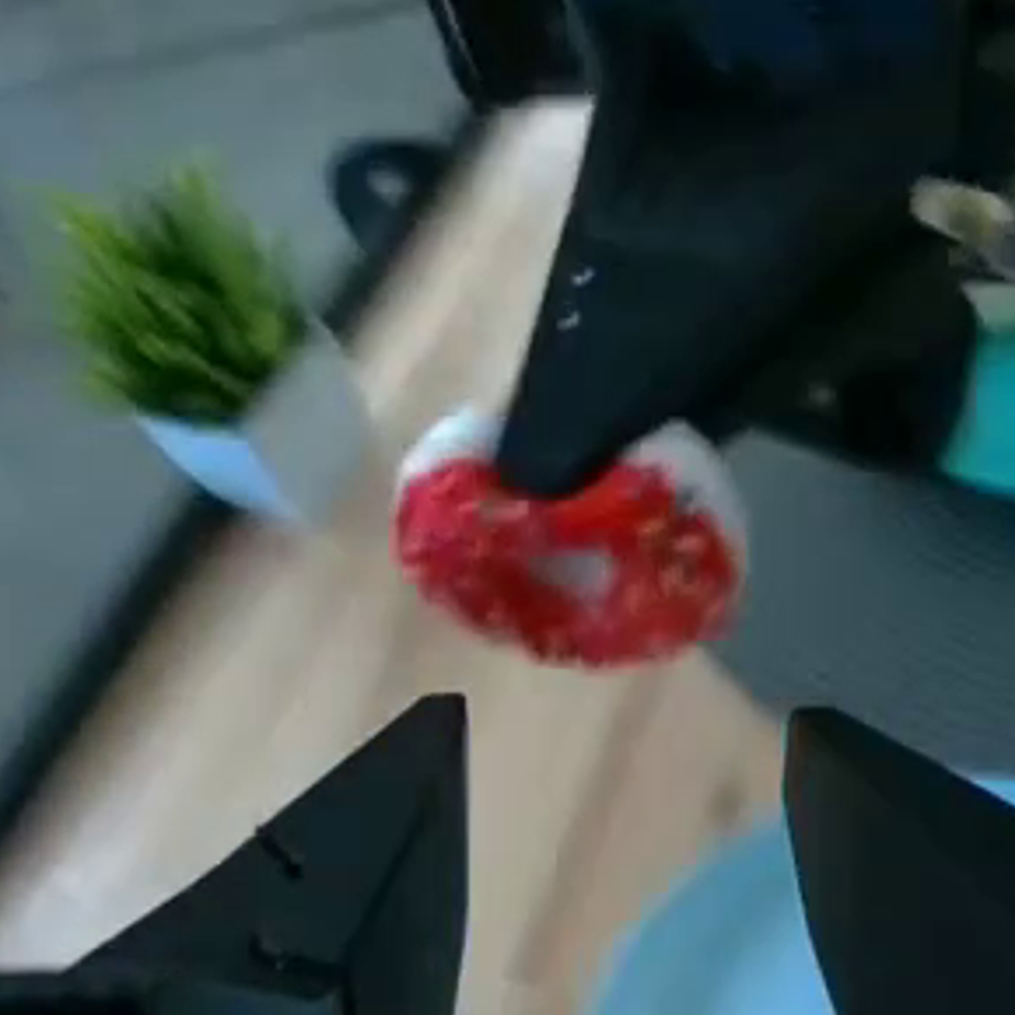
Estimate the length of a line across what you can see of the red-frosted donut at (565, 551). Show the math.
Real size ≈ 4.8 cm
Opposite edges: (393, 530), (742, 553)
Apparent size = √((742 - 393)² + (553 - 530)²) = 350 px
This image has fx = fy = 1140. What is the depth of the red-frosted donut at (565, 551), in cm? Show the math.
Distance = focal length × real size / apparent size = 1140 × 4.8 / 350 = 15.6 cm
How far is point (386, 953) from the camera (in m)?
0.066
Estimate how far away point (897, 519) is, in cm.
42.3
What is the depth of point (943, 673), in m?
0.376
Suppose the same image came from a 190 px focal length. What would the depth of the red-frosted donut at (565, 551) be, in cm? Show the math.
Distance = focal length × real size / apparent size = 190 × 4.8 / 350 = 2.6 cm
